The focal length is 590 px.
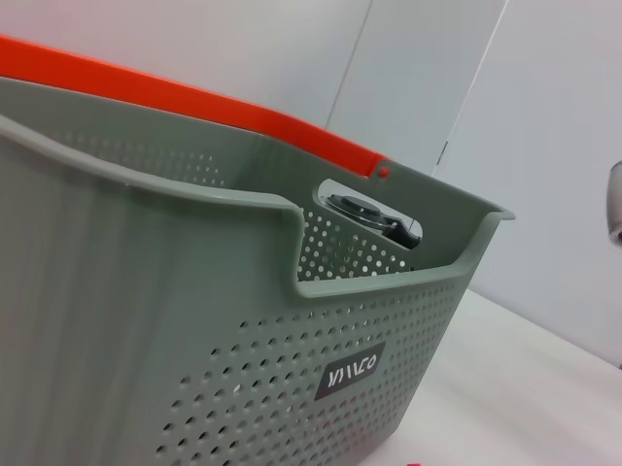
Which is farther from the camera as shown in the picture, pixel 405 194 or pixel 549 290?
pixel 549 290

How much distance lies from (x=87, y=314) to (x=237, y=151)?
36.1 cm

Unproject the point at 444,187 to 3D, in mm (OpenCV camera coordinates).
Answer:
(108, -38, 460)

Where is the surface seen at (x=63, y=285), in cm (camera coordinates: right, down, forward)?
(-7.1, 1.5, 17.6)

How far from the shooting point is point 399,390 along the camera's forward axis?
397 millimetres

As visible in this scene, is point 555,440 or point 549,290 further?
point 549,290

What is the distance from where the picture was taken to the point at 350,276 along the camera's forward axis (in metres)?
0.51

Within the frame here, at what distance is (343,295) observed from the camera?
0.26 m

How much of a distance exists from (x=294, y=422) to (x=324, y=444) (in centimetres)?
4.6

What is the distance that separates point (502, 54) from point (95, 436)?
0.89 m

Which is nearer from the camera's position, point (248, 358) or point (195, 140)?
point (248, 358)

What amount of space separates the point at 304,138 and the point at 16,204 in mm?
377

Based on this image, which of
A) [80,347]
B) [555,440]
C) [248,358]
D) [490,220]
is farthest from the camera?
[555,440]

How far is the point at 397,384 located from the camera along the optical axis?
0.39 meters

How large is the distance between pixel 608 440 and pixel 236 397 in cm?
50.9

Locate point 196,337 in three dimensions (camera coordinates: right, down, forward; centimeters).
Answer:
(-3.7, 3.5, 20.4)

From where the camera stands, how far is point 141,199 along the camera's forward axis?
16.5 cm

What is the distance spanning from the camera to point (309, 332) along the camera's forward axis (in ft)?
0.84

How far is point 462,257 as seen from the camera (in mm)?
370

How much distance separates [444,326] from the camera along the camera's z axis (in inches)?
16.49

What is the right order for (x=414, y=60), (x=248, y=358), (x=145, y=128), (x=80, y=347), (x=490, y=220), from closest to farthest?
(x=80, y=347)
(x=248, y=358)
(x=490, y=220)
(x=145, y=128)
(x=414, y=60)

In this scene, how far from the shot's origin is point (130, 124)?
1.428 feet

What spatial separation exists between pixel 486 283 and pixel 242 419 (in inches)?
30.98
